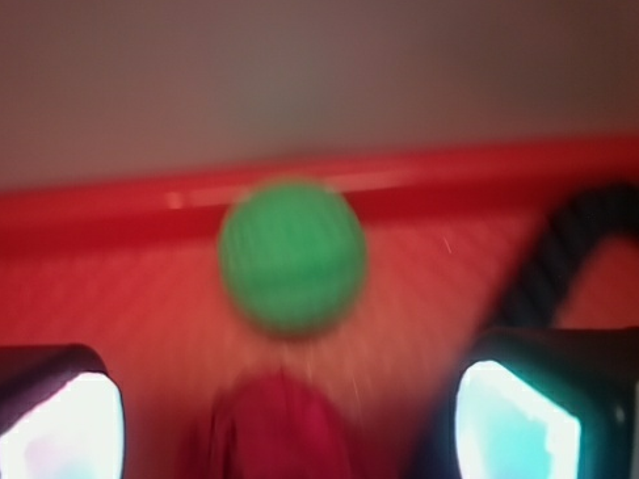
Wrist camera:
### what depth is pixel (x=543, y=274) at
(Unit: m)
approx. 0.145 meters

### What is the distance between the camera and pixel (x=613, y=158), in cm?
approx. 15.8 centimeters

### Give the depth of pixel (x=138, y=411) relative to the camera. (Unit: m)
approx. 0.131 meters

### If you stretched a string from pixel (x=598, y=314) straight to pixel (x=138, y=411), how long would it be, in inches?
approx. 6.0 inches

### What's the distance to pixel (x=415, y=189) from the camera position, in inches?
approx. 5.9 inches

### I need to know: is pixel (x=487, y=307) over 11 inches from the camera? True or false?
false

